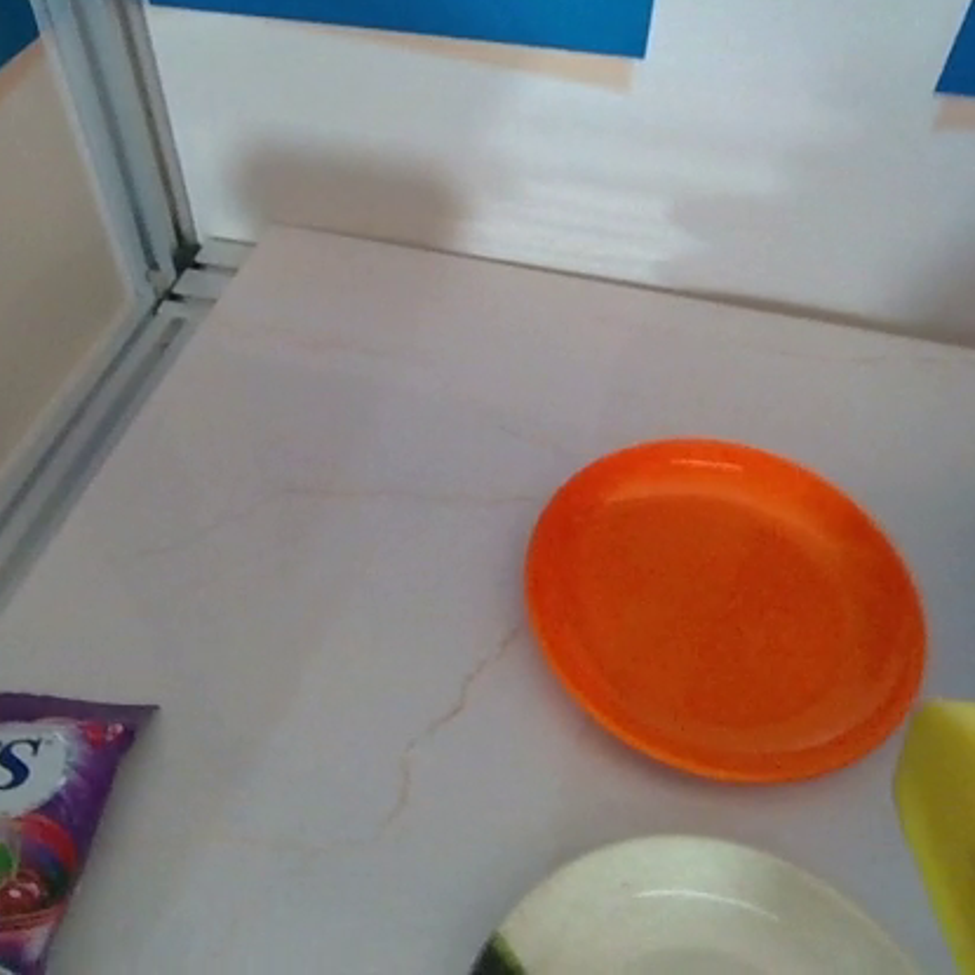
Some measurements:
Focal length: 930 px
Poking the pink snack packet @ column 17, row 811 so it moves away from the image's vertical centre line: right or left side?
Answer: right
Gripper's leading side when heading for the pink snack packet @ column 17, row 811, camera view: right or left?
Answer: left
